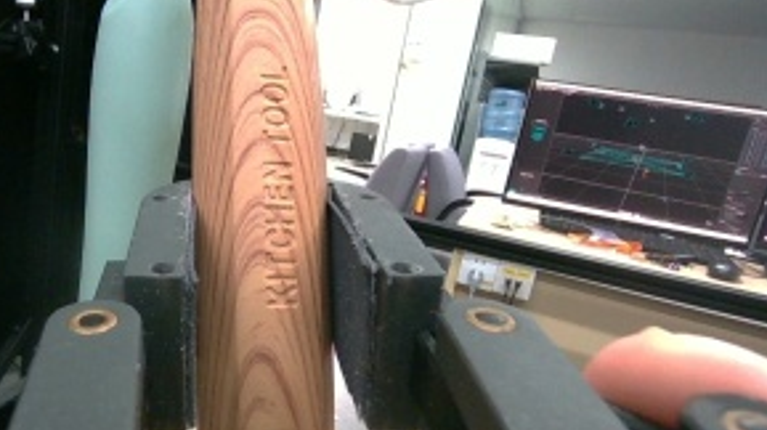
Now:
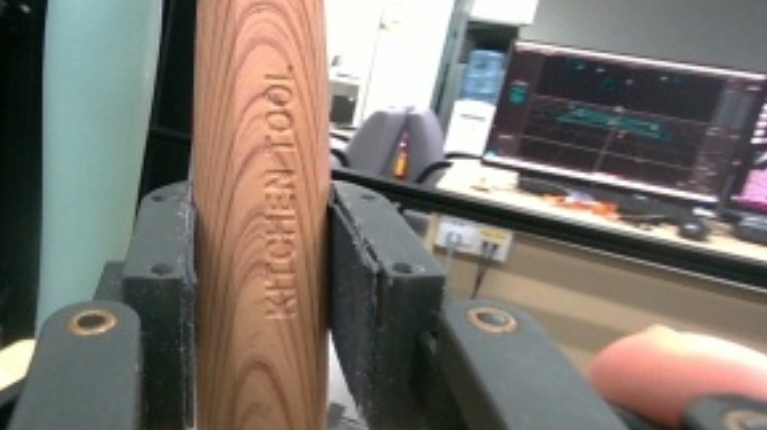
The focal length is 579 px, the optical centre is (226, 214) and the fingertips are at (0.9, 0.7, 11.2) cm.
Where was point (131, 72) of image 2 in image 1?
[162, 105]
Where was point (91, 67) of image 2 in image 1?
[127, 101]
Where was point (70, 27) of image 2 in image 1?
[111, 66]
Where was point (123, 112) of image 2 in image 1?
[152, 141]
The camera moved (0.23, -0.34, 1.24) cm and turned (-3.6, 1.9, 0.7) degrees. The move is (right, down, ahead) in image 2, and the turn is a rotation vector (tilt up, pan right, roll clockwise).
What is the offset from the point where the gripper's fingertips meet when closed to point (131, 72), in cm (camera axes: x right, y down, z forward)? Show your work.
In image 1: (162, 105)
Lens distortion: small
Without the rotation = (162, 105) rotated by (3.6, -1.9, -0.7) degrees = (140, 67)
Disparity in x = 140 - 131 = 9 px, too small to triangulate
Depth: about 13.0 cm
Right of the camera = (x - centre x) * depth / focal length = (131 - 226) * 13.0 / 579 = -2.1 cm
Down from the camera = (y - centre y) * depth / focal length = (72 - 214) * 13.0 / 579 = -3.2 cm
Offset = (right, down, depth) - fingertips = (-2.1, -3.2, 13.0) - (0.9, 0.7, 11.2) = (-3.0, -3.9, 1.8) cm
Would the fingertips close on that exact spot? no
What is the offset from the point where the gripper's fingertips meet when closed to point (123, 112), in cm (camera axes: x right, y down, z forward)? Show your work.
In image 1: (152, 141)
Lens distortion: small
Without the rotation = (152, 141) rotated by (3.6, -1.9, -0.7) degrees = (130, 104)
Disparity in y = 104 - 112 = -8 px, too small to triangulate
Depth: about 13.2 cm
Right of the camera = (x - centre x) * depth / focal length = (123 - 226) * 13.2 / 579 = -2.3 cm
Down from the camera = (y - centre y) * depth / focal length = (112 - 214) * 13.2 / 579 = -2.3 cm
Offset = (right, down, depth) - fingertips = (-2.3, -2.3, 13.2) - (0.9, 0.7, 11.2) = (-3.2, -3.0, 2.0) cm
Would the fingertips close on that exact spot? no
